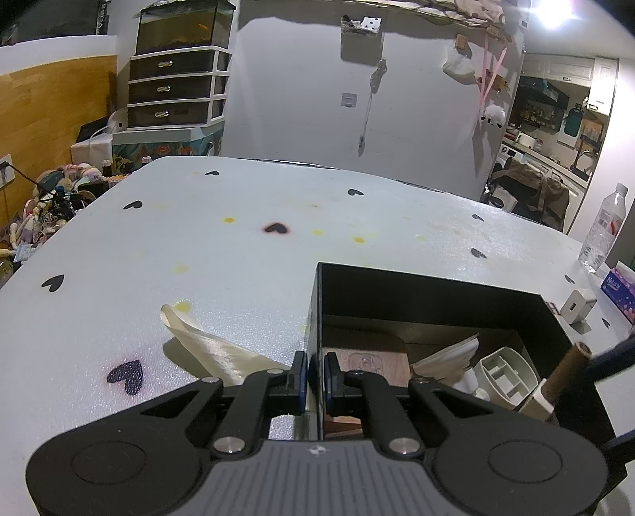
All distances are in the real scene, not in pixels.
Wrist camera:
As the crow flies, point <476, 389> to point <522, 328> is 9 centimeters.
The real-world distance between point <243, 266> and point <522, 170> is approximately 125 centimeters.
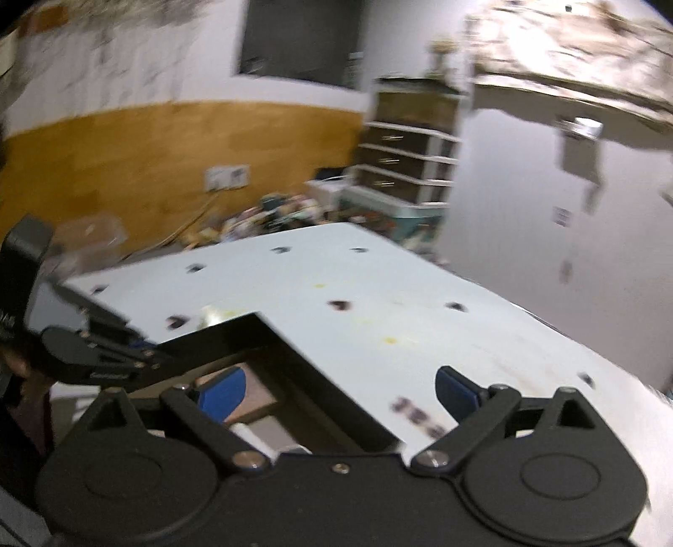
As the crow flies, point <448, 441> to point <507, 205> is 117 centimeters.
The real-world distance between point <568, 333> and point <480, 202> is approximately 60 centimeters.
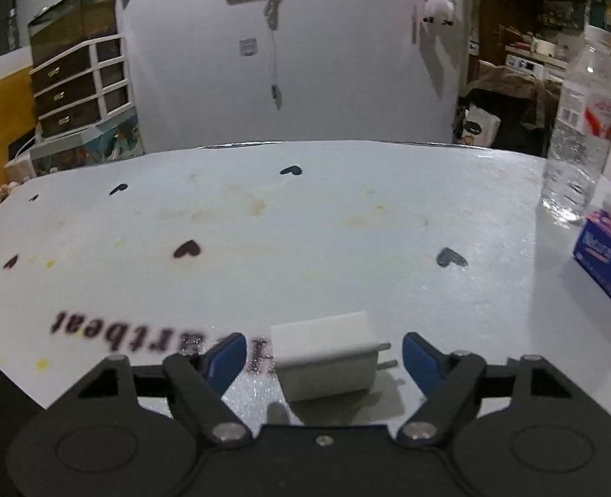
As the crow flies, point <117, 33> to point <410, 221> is 119 centimeters.
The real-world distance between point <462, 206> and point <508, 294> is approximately 13 centimeters.
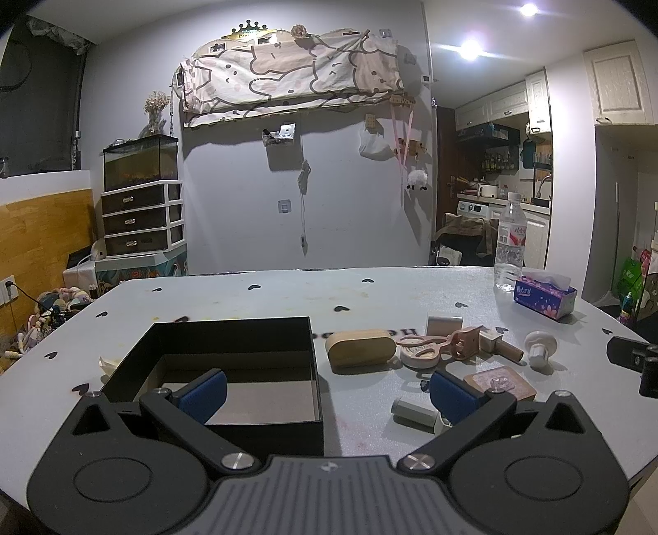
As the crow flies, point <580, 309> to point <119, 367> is 81 centimeters.
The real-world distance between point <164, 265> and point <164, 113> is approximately 72 centimeters.
